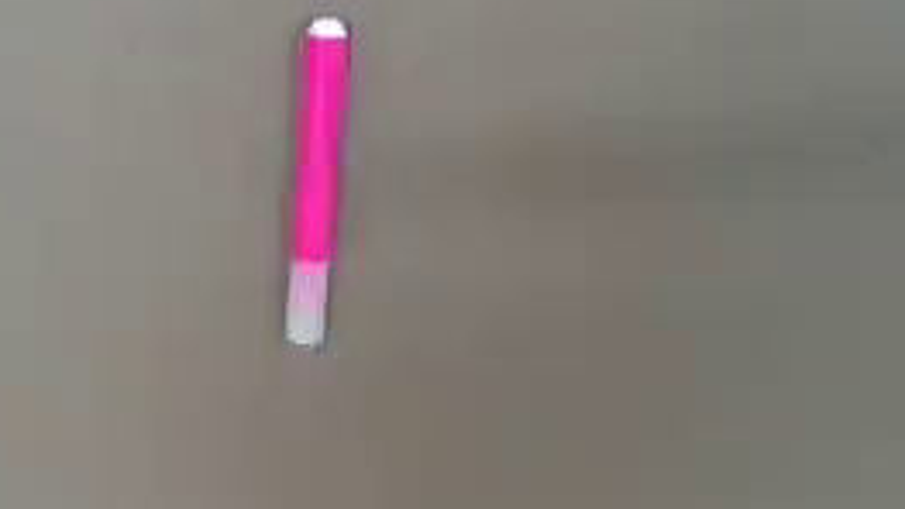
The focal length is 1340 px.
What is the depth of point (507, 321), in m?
0.56
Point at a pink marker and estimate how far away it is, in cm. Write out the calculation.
Pixel: (321, 115)
Opposite edges: (309, 346), (327, 20)
Apparent span = √((327 - 309)² + (346 - 20)²) = 326 px
Physical span ≈ 13.4 cm
Depth = focal length × physical span / apparent span = 1340 × 13.4 / 326 = 55.1 cm
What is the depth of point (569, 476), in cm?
58.5
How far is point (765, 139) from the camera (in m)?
0.54
